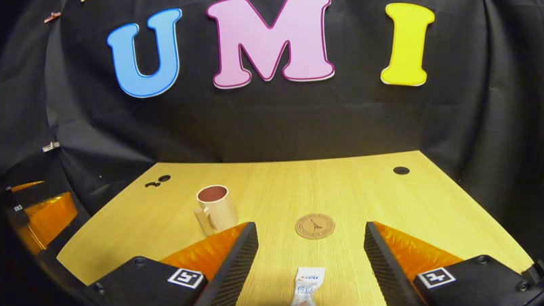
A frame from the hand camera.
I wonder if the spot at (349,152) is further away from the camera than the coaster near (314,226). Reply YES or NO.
YES
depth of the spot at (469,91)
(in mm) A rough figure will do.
511 mm
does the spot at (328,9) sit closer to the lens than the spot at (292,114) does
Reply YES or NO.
YES
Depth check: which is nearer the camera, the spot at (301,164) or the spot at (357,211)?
The spot at (357,211)
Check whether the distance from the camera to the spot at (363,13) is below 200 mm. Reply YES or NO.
NO
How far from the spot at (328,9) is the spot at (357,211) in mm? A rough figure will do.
622 mm
